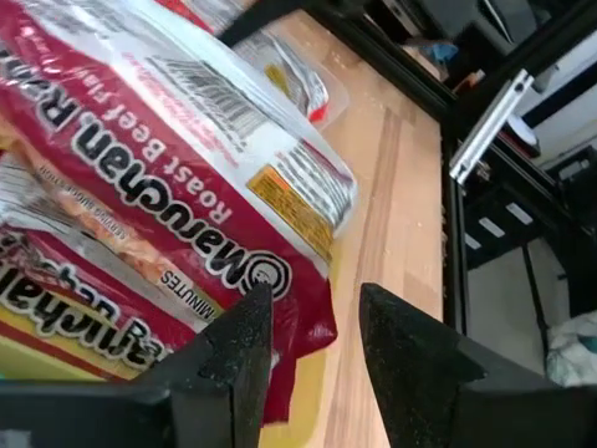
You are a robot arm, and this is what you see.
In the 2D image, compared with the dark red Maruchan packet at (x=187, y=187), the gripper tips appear lower.
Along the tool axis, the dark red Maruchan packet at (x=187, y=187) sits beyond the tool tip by 20mm.
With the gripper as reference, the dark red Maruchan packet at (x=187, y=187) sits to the left.
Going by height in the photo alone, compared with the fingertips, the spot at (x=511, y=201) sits higher.
